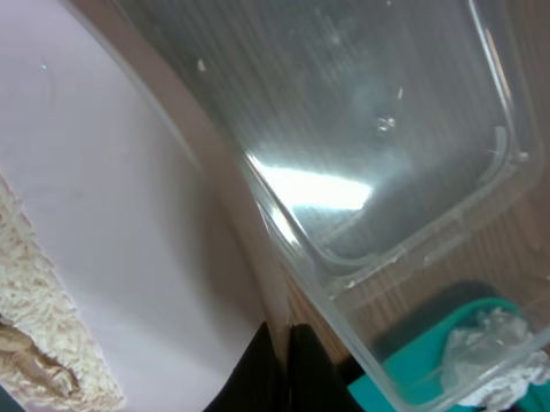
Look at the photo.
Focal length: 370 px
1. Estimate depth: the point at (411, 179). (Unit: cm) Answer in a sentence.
It's 25.1 centimetres away.
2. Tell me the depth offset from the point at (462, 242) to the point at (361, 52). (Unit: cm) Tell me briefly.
Around -6.0 centimetres, I think.
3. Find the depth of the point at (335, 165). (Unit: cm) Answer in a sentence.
I'd estimate 23.7 centimetres.
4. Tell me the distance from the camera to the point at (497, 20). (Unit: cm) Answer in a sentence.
It's 22.9 centimetres away.
